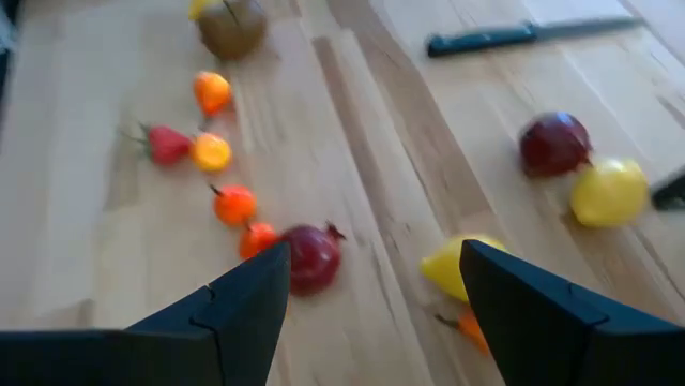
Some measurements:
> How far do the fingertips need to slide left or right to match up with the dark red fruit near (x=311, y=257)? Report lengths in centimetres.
3.5 centimetres to the left
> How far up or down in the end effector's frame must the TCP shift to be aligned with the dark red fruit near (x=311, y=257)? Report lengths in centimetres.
6.1 centimetres down
